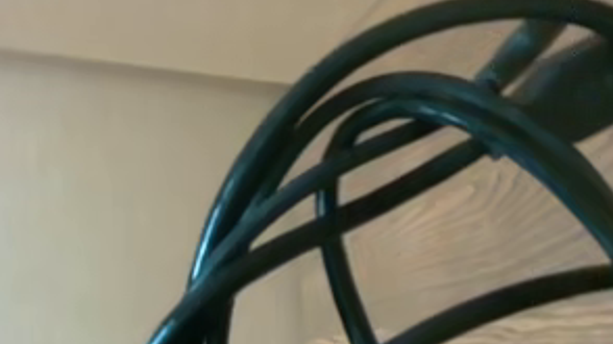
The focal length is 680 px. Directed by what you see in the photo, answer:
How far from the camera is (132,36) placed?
86.2 centimetres

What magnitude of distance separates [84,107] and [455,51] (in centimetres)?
57.0

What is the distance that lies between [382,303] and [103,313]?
0.406m

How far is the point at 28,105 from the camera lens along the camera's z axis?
954 mm

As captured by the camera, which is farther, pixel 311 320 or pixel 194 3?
pixel 311 320

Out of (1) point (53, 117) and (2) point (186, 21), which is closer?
(2) point (186, 21)

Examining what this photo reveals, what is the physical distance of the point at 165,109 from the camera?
1022 millimetres

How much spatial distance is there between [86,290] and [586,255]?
0.686 metres

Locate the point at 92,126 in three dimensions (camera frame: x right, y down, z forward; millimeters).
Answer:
(-303, -63, 980)

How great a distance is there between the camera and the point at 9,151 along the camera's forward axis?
93.4 centimetres

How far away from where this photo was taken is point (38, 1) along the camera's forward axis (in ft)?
2.541

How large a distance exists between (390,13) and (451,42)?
0.446 feet

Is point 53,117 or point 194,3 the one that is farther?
point 53,117

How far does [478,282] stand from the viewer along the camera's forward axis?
0.585m

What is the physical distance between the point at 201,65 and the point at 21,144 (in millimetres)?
268

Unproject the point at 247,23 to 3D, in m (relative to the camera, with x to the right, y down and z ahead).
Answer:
(-0.071, -0.177, 0.838)

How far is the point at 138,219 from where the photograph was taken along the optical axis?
97.3 centimetres

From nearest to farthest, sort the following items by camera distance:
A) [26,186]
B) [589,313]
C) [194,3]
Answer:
[589,313] → [194,3] → [26,186]

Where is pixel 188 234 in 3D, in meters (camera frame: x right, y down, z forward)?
(-0.171, 0.093, 0.993)

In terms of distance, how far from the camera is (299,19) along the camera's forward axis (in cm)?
83.5

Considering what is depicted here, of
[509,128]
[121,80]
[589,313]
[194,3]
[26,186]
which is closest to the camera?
[509,128]

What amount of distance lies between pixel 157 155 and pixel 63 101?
14.8 cm

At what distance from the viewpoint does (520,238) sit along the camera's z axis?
535 millimetres
